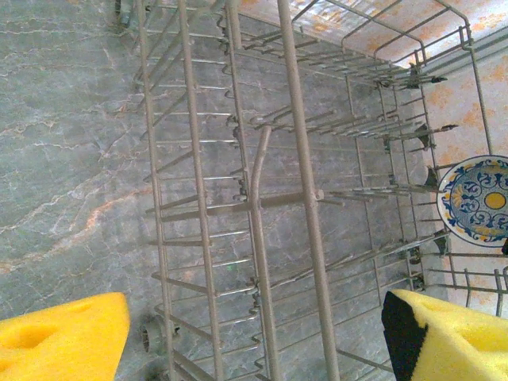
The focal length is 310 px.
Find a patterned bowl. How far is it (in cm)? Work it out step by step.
Location: (473, 188)
Opposite edges: (472, 158), (472, 242)
Size in pixels = 242 - 158 = 84 px
Physical size ≈ 11.8 cm
Distance from the camera = focal length * physical size / size in pixels = 310 * 11.8 / 84 = 43.5 cm
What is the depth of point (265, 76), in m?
0.448
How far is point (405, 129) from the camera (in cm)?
64.6
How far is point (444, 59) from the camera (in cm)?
66.3
